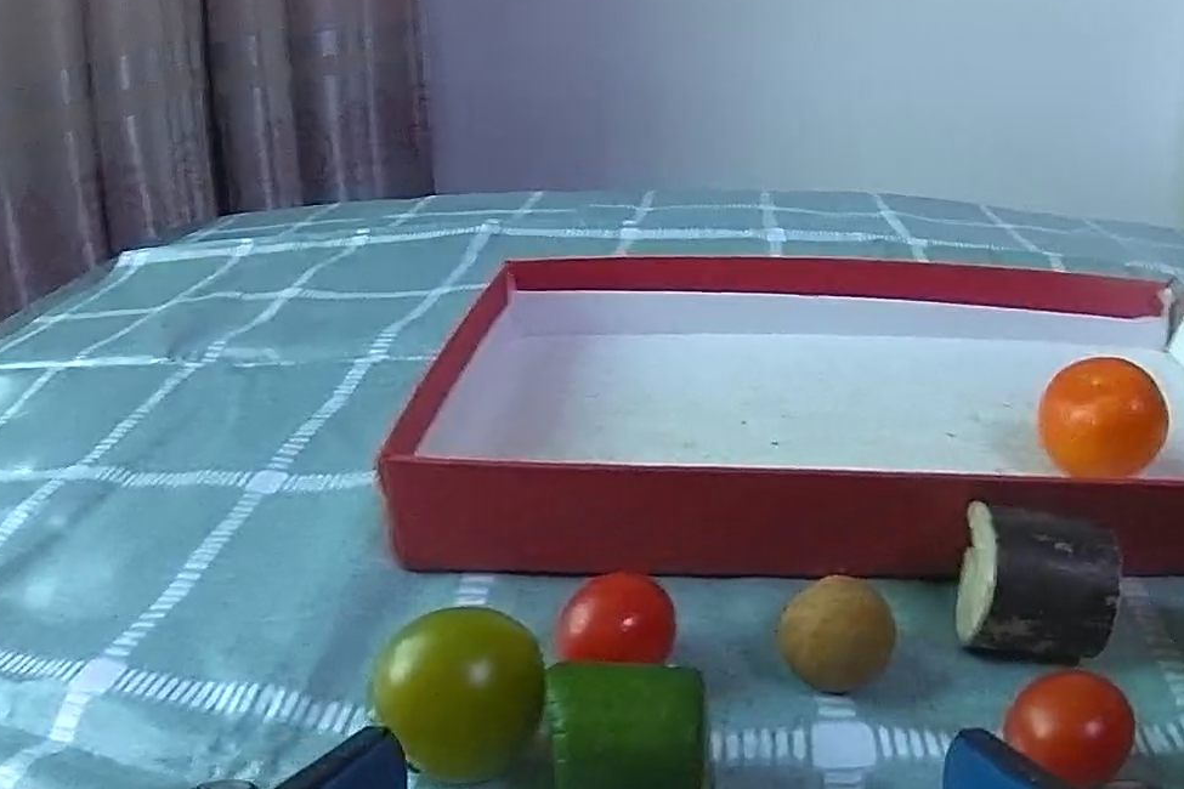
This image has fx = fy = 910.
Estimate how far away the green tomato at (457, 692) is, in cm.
18.1
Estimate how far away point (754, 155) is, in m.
1.19
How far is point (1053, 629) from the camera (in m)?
0.20
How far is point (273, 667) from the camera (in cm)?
20.3
